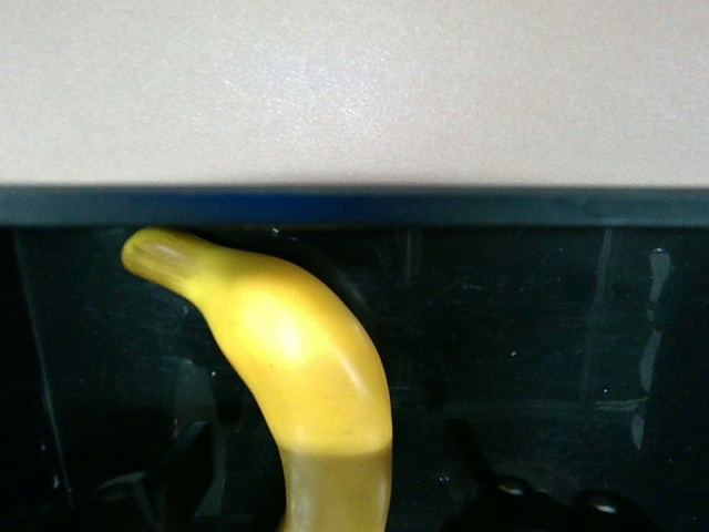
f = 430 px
distance camera to pixel 614,194 (m) = 0.14
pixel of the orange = no orange visible
the banana at 295,356 distance from lens (m) = 0.12
